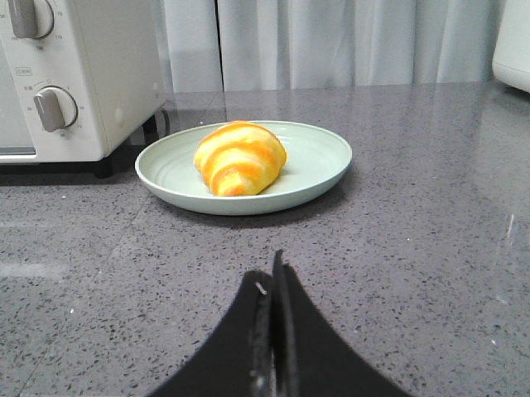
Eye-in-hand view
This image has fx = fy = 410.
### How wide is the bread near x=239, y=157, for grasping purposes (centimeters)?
About 7.7 cm.

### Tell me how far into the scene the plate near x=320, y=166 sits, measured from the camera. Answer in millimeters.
The depth is 393 mm.

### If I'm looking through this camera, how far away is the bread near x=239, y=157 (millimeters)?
Estimated at 338 mm.

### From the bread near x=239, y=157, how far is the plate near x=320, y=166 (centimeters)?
It comes to 9.3 cm.

